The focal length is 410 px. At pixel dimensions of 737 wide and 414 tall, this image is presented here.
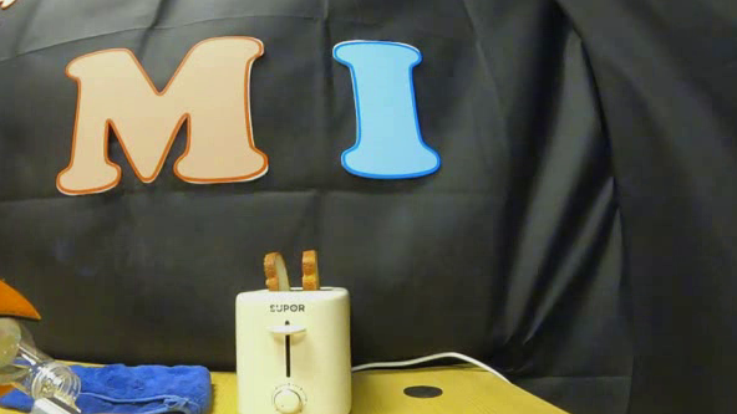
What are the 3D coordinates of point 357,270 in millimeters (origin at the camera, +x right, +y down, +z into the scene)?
(-16, 116, 635)

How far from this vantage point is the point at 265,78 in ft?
2.194

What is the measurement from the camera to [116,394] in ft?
1.178

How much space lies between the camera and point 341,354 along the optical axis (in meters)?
0.392

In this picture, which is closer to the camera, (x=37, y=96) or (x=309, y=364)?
(x=309, y=364)

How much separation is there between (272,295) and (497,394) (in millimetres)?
348

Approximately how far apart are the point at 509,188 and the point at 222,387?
60.9 cm

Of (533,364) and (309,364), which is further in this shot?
(533,364)

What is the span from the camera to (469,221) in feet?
2.163

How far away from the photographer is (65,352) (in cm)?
54.6

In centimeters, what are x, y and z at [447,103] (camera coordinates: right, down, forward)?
(15.0, -21.8, 70.5)

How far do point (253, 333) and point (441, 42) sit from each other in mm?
702

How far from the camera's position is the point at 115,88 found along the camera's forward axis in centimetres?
59.7

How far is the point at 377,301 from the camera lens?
0.632 metres

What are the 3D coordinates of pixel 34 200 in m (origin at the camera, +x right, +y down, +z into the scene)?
(-0.608, -0.047, 0.546)

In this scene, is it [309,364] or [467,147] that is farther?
[467,147]

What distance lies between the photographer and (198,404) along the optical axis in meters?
0.378

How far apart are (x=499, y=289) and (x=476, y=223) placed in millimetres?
135

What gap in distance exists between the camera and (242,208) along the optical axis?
62.4 centimetres

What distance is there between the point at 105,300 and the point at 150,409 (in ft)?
1.078

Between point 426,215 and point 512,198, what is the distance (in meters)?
0.163
